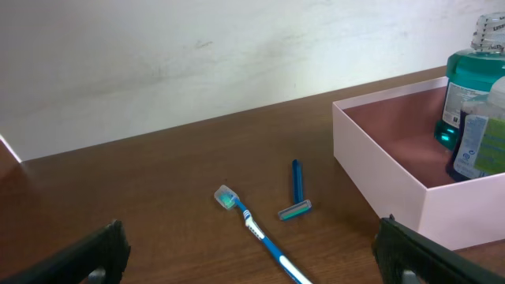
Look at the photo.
1. Along the tool's pointing axis, how far past the tip is the teal mouthwash bottle at (476, 64)?
[A] 474 mm
[B] 232 mm
[C] 969 mm
[D] 114 mm
[B]
2. Relative to the gripper, how far over to the left or right is the blue toothbrush at (226, 197)?
[A] 36 mm left
[B] 36 mm right
[A]
3. Camera view: the teal mouthwash bottle at (476, 64) left or right of the gripper?
[A] right
[B] left
[A]
4. How much more forward travel do the fingers need to be level with the blue toothbrush at (226, 197)?
[A] 354 mm
[B] 587 mm
[C] 214 mm
[D] 129 mm
[C]
